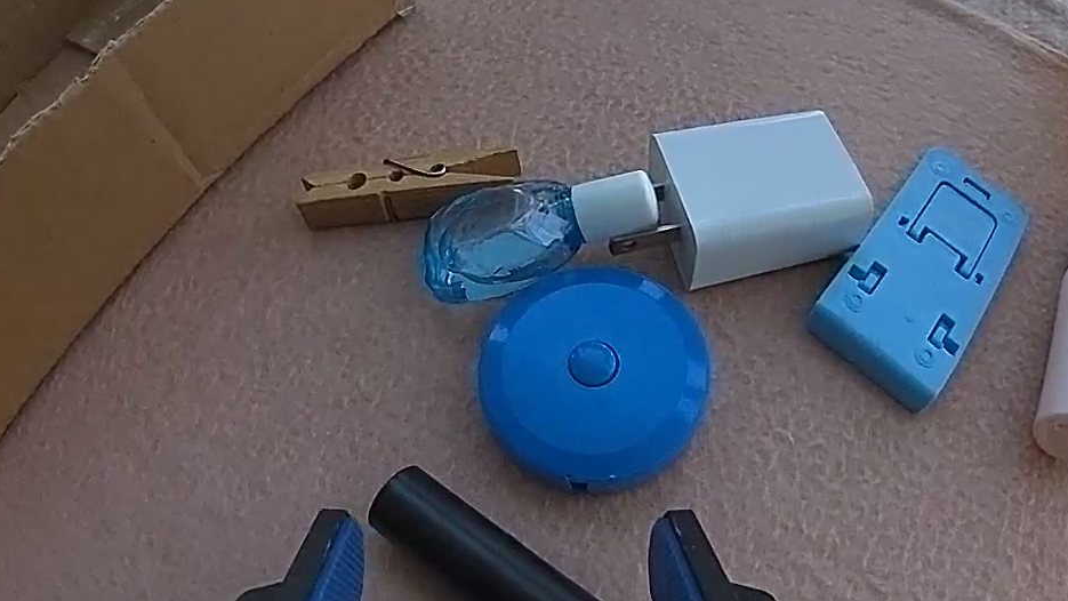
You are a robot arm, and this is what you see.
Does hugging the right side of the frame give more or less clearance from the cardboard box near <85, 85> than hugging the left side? more
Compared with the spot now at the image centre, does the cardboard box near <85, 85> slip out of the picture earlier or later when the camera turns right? earlier
